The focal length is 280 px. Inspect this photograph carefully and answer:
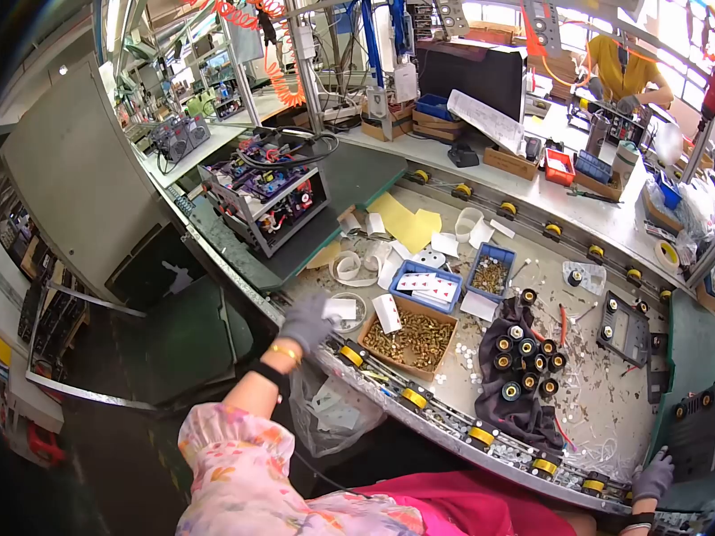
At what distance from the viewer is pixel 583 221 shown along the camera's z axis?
0.57m

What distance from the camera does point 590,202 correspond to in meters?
0.60

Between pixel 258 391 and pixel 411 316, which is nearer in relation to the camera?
pixel 258 391

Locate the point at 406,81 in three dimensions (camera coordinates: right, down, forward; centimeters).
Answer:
(12.0, -50.7, 61.0)

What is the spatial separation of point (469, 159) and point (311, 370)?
0.74m

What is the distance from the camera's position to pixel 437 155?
0.80 meters

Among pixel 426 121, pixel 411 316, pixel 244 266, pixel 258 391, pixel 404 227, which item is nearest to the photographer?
pixel 258 391

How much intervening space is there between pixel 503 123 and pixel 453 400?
2.851 feet

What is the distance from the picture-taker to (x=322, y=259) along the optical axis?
72.3 centimetres

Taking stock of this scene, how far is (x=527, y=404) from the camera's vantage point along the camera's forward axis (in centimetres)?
40.9

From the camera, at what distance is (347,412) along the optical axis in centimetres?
56.5

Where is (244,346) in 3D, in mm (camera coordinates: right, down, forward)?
(-459, 313, 1012)

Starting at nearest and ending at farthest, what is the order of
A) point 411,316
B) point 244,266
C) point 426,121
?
point 411,316, point 244,266, point 426,121

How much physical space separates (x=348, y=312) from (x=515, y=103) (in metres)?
0.85

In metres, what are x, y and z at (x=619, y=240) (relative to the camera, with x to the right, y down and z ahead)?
(0.725, -0.074, 0.499)

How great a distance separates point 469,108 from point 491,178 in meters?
0.27

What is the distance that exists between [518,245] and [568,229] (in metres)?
0.16

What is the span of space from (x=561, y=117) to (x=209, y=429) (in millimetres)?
1769

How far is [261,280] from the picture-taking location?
60.6 cm

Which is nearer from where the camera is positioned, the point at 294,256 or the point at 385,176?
the point at 294,256

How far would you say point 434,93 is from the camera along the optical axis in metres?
0.81

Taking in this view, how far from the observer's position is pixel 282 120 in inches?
100.21

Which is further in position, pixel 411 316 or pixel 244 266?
pixel 244 266
